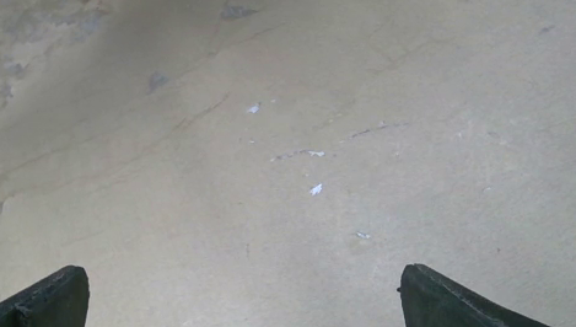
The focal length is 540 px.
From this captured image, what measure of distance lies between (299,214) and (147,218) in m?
0.095

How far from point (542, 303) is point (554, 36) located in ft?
0.441

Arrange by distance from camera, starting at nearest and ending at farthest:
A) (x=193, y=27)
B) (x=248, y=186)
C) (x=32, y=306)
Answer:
(x=32, y=306) → (x=248, y=186) → (x=193, y=27)

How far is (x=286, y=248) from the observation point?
26.8 centimetres

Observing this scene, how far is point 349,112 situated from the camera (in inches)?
11.66

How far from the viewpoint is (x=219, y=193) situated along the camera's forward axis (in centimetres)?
29.9

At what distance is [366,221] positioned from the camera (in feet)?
0.855

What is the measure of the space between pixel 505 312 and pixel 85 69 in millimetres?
369

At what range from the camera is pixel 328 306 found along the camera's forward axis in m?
0.245

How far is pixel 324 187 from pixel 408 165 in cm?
4.3

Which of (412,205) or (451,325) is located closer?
(451,325)

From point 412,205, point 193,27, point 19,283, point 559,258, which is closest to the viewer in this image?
point 559,258

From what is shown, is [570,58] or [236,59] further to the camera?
[236,59]

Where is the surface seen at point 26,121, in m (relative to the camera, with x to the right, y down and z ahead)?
(-0.200, -0.032, 0.397)

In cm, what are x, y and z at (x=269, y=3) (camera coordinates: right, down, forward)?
(-1.3, -10.4, 36.2)

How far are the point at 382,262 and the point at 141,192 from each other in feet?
0.508

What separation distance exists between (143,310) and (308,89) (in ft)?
0.510

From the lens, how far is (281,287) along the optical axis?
0.258 meters

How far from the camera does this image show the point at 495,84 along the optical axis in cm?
27.4

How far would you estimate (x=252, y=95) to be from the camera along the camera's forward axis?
0.328 meters

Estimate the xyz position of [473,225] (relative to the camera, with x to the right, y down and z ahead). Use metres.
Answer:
(0.082, 0.028, 0.242)

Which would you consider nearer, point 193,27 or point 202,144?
point 202,144

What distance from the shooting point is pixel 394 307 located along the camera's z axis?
235 mm
